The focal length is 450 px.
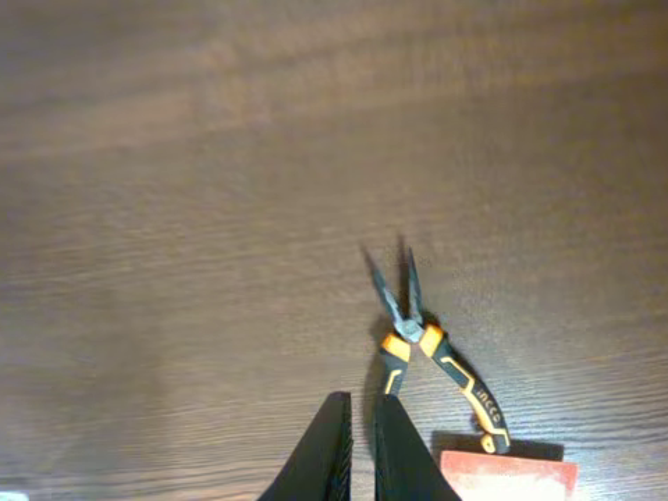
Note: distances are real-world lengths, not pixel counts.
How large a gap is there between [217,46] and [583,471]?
0.422 meters

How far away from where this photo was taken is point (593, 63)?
1.076ft

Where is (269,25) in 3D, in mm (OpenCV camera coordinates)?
(-49, -171, 345)

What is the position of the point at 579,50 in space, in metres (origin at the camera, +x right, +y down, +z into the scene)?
(0.186, -0.151, 0.329)

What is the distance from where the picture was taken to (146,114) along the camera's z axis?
350 millimetres

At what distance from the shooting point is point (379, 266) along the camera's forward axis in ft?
1.103

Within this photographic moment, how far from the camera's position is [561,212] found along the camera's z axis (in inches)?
12.91

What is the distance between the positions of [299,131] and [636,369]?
309mm

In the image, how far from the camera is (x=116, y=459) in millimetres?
348

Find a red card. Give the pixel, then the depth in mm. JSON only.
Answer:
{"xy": [504, 472], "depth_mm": 325}

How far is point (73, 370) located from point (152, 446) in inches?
3.26

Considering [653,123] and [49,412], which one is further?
[49,412]

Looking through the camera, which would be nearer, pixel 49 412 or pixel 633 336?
pixel 633 336

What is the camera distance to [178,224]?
0.347 meters

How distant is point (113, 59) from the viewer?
13.87 inches

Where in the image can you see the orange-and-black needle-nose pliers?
(430, 347)

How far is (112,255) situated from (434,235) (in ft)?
0.800

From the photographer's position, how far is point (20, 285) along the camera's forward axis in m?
0.355

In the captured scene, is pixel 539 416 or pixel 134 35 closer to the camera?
pixel 539 416
